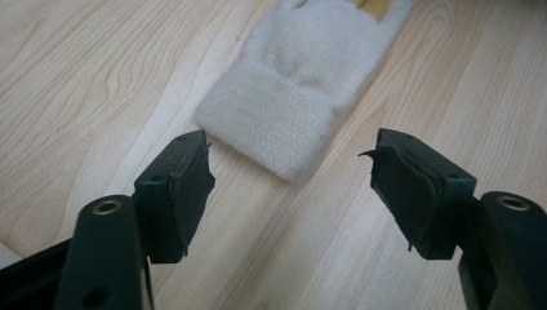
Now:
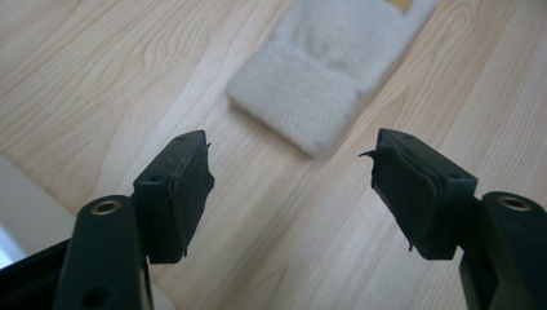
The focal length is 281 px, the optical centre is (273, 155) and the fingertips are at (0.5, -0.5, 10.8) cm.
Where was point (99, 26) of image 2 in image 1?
[59, 53]
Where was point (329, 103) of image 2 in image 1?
[303, 125]
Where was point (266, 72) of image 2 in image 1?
[235, 95]
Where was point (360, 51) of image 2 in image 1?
[334, 65]
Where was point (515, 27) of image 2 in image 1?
[493, 27]
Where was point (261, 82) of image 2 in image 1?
[230, 106]
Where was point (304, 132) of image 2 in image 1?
[278, 157]
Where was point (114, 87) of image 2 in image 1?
[76, 119]
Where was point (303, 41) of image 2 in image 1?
[273, 59]
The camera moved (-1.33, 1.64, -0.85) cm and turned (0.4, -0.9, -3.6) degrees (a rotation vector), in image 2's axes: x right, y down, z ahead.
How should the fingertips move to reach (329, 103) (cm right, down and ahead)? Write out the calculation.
Match in image 1: (303, 125)
Lens distortion: small
With the camera's turn undone = (303, 125) rotated by (-0.4, 0.9, 3.6) degrees = (309, 129)
Shift in y = 129 - 103 = 26 px
Pixels from centre = 129 - 155 = -26 px
Depth = (focal length * move down - pixels from centre * move ahead) / shift = (281 * 1.64 - (-26) * (-0.85)) / 26 = (460.84 - 22.1) / 26 = 438.74 / 26 = 16.9 cm
Right of the camera = (x - centre x) * depth / focal length = (329 - 273) * 16.9 / 281 = 3.4 cm
Down from the camera = (y - centre y) * depth / focal length = (103 - 155) * 16.9 / 281 = -3.1 cm
From the fingertips = (right, down, depth) - fingertips = (3.4, -3.1, 16.9) - (0.5, -0.5, 10.8) = (2.9, -2.6, 6.1) cm
Between the fingers? no
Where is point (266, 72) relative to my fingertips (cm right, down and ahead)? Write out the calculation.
Match in image 1: (235, 95)
Lens distortion: small
With the camera's turn undone = (235, 95) rotated by (-0.4, 0.9, 3.6) degrees = (243, 95)
Shift in x = 243 - 266 = -23 px
Pixels from centre = 243 - 273 = -30 px
Depth = (focal length * move right - pixels from centre * move ahead) / shift = (281 * (-1.33) - (-30) * (-0.85)) / (-23) = (-373.73 - 25.5) / (-23) = -399.23 / (-23) = 17.4 cm
Right of the camera = (x - centre x) * depth / focal length = (266 - 273) * 17.4 / 281 = -0.4 cm
Down from the camera = (y - centre y) * depth / focal length = (72 - 155) * 17.4 / 281 = -5.1 cm
From the fingertips = (right, down, depth) - fingertips = (-0.4, -5.1, 17.4) - (0.5, -0.5, 10.8) = (-0.9, -4.6, 6.6) cm
Between the fingers? no
